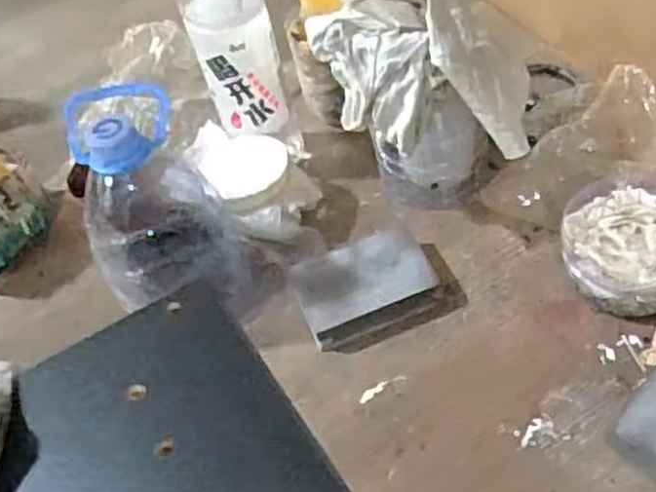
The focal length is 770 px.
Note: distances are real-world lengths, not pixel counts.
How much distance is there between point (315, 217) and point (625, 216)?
254 mm

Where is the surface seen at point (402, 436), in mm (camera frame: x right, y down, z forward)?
(50, 129, 516)

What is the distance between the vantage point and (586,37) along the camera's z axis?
2.356ft

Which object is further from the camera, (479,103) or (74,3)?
(74,3)

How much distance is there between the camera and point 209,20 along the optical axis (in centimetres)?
60.6

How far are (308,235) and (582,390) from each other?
24.3 cm

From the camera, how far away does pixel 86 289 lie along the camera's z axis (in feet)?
2.21

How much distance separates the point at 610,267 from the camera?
53.0 cm

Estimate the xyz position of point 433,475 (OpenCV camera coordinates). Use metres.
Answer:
(0.068, 0.148, 0.492)

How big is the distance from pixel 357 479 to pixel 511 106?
0.948 ft

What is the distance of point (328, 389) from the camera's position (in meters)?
0.55

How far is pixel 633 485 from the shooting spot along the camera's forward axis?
46.1 centimetres

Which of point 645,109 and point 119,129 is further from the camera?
point 645,109

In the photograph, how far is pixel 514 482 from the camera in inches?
18.85

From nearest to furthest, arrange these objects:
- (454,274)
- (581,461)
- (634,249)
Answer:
(581,461), (634,249), (454,274)

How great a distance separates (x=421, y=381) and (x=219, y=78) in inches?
11.43

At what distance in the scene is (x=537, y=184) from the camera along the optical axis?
0.64 metres

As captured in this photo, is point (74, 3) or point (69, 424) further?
point (74, 3)

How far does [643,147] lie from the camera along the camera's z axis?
2.086 ft

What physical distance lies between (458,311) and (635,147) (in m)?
0.22

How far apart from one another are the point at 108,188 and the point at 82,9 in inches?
22.42

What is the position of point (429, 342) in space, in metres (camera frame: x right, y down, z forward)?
(0.075, 0.071, 0.563)

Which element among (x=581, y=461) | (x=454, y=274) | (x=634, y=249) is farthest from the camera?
(x=454, y=274)
